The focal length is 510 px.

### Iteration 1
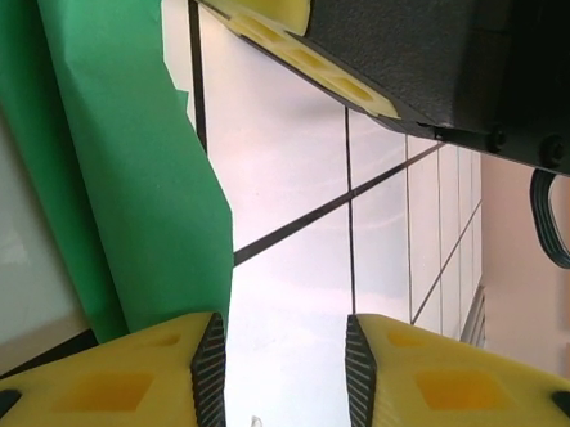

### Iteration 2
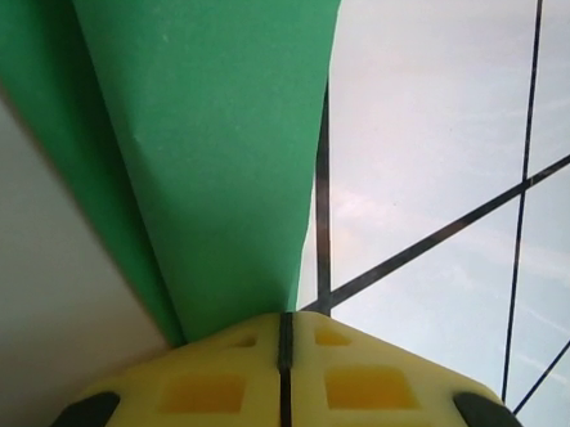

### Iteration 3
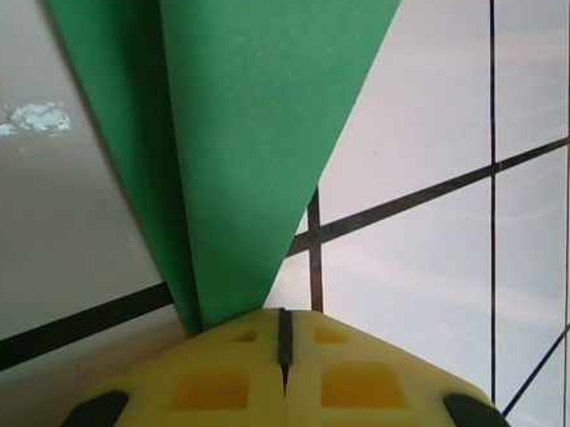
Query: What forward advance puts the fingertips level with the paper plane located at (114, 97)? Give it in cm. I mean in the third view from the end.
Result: about 1.3 centimetres
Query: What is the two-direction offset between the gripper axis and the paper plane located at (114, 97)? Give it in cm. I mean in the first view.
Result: left by 2.9 centimetres, then up by 4.2 centimetres
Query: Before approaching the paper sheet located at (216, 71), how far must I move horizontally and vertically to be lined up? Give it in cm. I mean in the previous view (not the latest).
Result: left by 1.0 centimetres, then up by 5.1 centimetres
